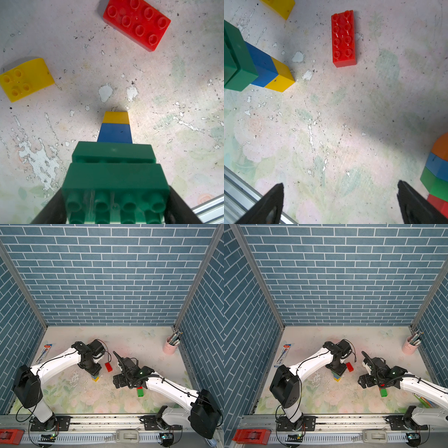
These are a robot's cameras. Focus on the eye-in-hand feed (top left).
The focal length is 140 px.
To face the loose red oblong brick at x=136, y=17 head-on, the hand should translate 0.9 inches right and 4.1 inches up.
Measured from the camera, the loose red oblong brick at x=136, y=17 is 5.5 inches away.
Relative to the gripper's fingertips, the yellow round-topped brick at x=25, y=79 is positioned 4.1 inches left, 1.8 inches up and 3.8 inches forward.
